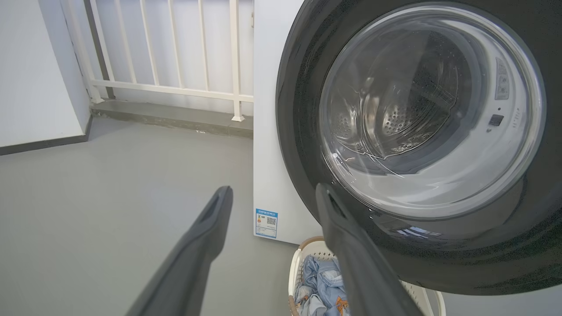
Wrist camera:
How much jaw opening does the blue sticker require (inches)?
2.4 in

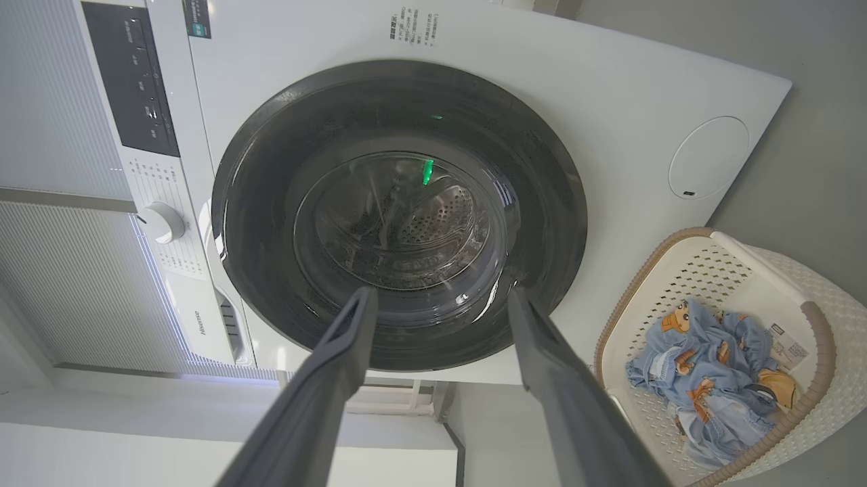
How much jaw opening does the control dial require (inches)?
1.9 in

